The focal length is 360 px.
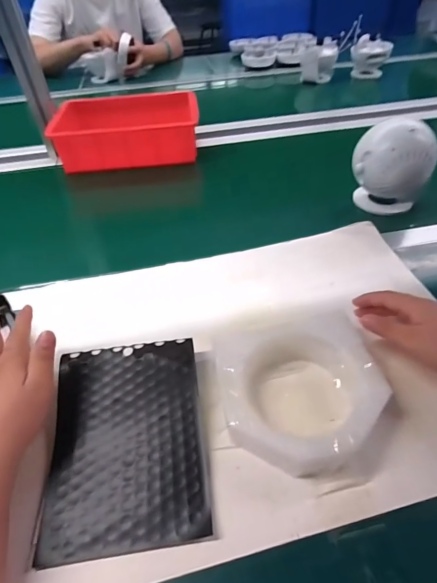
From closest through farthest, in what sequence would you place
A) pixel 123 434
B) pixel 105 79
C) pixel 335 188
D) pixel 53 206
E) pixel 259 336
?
pixel 123 434 < pixel 259 336 < pixel 335 188 < pixel 53 206 < pixel 105 79

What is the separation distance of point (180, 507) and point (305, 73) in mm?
1167

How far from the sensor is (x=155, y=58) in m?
1.243

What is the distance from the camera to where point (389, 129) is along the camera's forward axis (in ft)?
1.704

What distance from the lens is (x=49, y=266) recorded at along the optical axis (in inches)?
32.43

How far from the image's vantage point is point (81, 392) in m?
0.345

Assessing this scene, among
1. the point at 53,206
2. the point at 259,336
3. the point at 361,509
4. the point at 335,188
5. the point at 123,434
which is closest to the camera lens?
the point at 361,509

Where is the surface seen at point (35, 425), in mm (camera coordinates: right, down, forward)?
(-150, 110, 292)

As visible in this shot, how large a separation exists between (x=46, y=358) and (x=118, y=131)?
528 millimetres

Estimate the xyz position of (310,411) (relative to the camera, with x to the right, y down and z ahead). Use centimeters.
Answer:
(8.8, 11.4, 34.3)

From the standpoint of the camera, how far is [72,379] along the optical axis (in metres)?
0.350

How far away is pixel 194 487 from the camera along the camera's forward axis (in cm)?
29.6

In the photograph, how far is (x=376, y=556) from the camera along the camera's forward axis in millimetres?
264

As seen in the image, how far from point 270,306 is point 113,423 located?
0.753 feet

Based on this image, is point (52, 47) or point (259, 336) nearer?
point (259, 336)

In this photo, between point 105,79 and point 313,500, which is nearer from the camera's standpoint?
point 313,500

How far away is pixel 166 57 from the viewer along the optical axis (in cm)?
129.1

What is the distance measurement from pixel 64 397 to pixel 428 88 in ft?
5.464

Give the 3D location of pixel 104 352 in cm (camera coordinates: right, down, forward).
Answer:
(-11.7, 6.2, 36.5)

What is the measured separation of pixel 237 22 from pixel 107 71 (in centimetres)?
148.7

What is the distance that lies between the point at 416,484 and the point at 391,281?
0.771 feet

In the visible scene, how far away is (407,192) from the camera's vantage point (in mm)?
546

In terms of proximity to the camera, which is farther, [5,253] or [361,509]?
[5,253]
